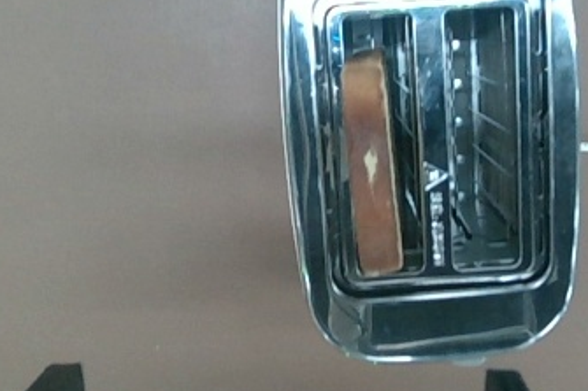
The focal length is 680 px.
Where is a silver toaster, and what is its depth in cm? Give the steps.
Pixel: (427, 11)
Edge pixels: (285, 135), (576, 120)
Apparent size = sqrt((576 - 285)^2 + (135 - 120)^2) = 291 px
True size ≈ 15.3 cm
Depth = focal length * true size / apparent size = 680 * 15.3 / 291 = 35.8 cm
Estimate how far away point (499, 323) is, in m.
0.37
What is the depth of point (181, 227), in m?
0.55
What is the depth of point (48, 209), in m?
0.55
